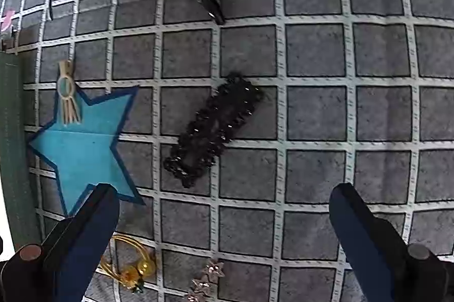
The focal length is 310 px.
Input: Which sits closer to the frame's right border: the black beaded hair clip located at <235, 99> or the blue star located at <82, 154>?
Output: the black beaded hair clip
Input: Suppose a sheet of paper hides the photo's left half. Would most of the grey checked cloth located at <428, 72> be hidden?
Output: no
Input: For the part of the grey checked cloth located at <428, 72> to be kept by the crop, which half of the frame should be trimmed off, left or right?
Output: left
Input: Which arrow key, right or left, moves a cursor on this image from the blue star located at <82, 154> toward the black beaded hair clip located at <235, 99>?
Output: right
